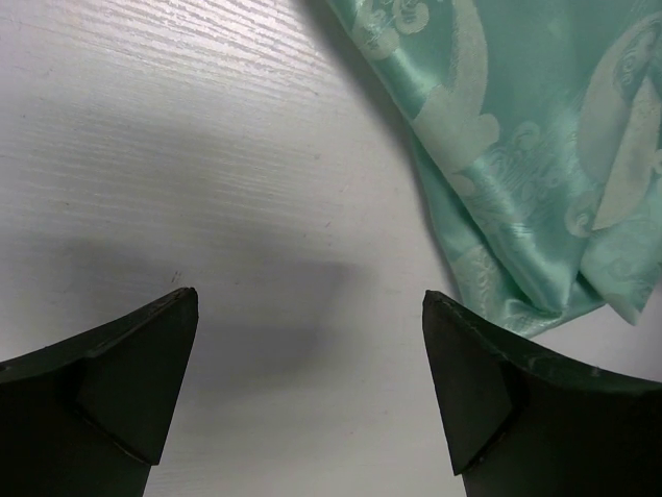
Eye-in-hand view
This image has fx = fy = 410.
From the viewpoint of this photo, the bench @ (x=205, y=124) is 151 mm away.
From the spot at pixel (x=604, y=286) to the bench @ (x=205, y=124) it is 218 mm.
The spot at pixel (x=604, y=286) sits 222 mm from the camera.
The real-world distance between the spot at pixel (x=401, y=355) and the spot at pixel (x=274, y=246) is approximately 99 mm.
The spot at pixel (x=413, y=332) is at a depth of 219 mm.
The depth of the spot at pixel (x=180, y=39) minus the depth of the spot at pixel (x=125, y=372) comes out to 43 mm.
